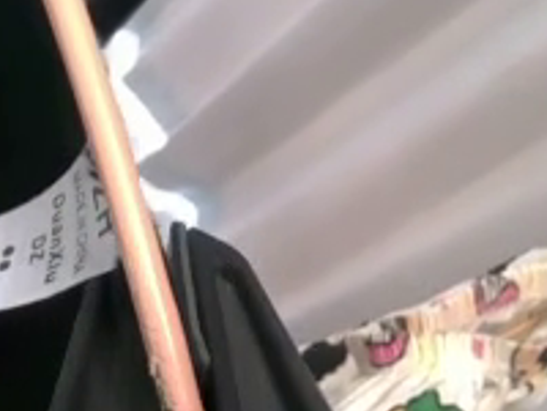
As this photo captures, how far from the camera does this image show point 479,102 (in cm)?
135.4

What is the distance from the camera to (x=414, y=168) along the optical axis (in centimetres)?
143.8

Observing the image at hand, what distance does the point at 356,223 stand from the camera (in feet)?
4.99

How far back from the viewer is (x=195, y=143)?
1774mm

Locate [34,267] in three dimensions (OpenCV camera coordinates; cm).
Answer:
(-3.6, 0.9, 12.8)

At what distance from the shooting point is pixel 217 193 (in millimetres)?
1749

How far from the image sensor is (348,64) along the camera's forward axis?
1514mm

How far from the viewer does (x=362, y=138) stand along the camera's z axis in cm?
150.5

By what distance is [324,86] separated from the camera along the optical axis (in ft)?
5.08

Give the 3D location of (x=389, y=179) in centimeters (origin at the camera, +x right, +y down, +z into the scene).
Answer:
(17.2, -3.8, 147.3)

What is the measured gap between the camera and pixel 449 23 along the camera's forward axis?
1380 mm
